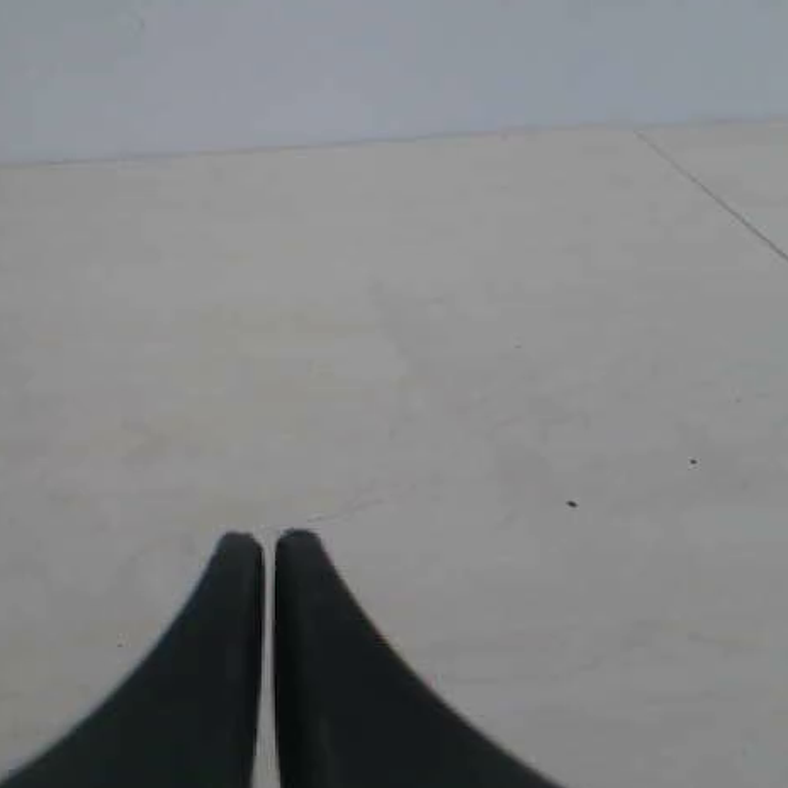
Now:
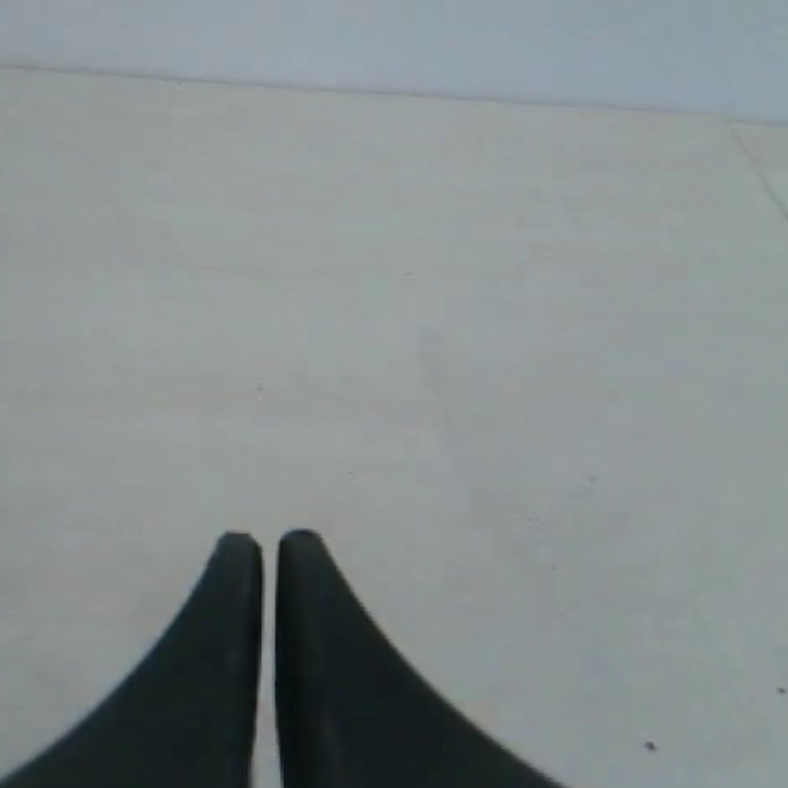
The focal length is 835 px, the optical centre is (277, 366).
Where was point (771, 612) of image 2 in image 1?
[677, 409]
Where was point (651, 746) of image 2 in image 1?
[568, 500]
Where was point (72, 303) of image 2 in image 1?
[71, 278]
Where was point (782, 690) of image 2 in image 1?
[689, 457]
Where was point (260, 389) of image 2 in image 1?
[225, 314]
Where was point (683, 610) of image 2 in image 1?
[595, 414]
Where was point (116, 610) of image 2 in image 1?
[105, 451]
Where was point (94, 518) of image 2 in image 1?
[87, 400]
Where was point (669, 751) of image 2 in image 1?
[585, 501]
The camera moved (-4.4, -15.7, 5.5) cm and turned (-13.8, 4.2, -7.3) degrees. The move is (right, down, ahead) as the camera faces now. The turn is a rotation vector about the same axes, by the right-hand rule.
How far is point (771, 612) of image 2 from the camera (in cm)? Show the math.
Match in image 1: (677, 409)
Lens distortion: small
Corrected for the turn = (677, 409) rotated by (13.8, -4.2, 7.3) degrees = (612, 254)
Shift in y = 254 - 612 = -358 px
Pixels from centre = 254 - 366 = -112 px
Depth = (focal length * move down - pixels from centre * move ahead) / shift = (835 * (-15.7) - (-112) * 5.5) / (-358) = (-13109.5 - (-616)) / (-358) = -12493.5 / (-358) = 34.9 cm
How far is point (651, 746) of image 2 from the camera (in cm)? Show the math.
Match in image 1: (568, 500)
Lens distortion: small
Corrected for the turn = (568, 500) rotated by (13.8, -4.2, 7.3) degrees = (491, 328)
Shift in y = 328 - 746 = -418 px
Pixels from centre = 328 - 366 = -38 px
Depth = (focal length * move down - pixels from centre * move ahead) / shift = (835 * (-15.7) - (-38) * 5.5) / (-418) = (-13109.5 - (-209)) / (-418) = -12900.5 / (-418) = 30.9 cm
